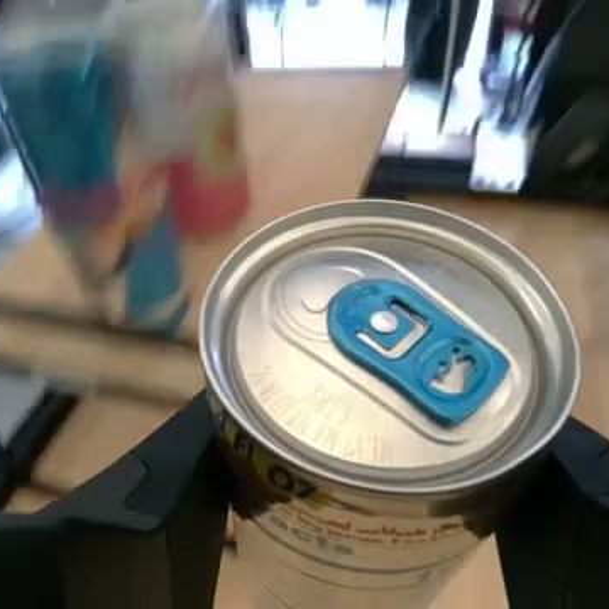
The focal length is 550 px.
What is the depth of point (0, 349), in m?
0.267
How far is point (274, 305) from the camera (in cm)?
8.4
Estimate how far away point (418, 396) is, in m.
0.073
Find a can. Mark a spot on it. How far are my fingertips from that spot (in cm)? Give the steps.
Where the fingertips would meet: pixel (329, 405), depth ≈ 11.0 cm
Can: pixel (388, 345), depth ≈ 7.9 cm
Forward = object depth − fingertip depth = 7.9 − 11.0 = -3.1 cm
Right of the fingertips ≈ 0.6 cm
Down from the fingertips ≈ -1.4 cm
Straight-line distance = √(forward² + right² + down²) = √((-3.1)² + 0.6² + (-1.4)²) = 3.5 cm
